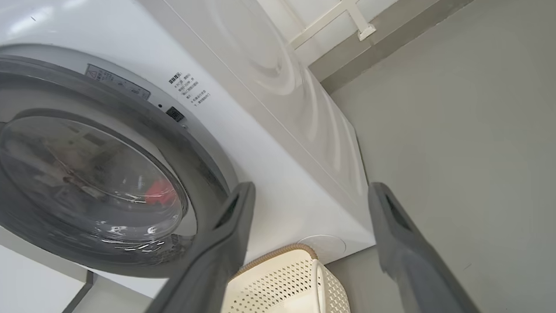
With the spot at (127, 196) as zero, what's the depth of the spot at (377, 73) (centimetres)? 50 cm
depth of the spot at (45, 191)
(in centimetres) 58 cm
Camera-to-spot at (179, 183) range (centimetres)? 44 cm
Need depth of the spot at (312, 127) from the camera. (in centimetres) 61 cm
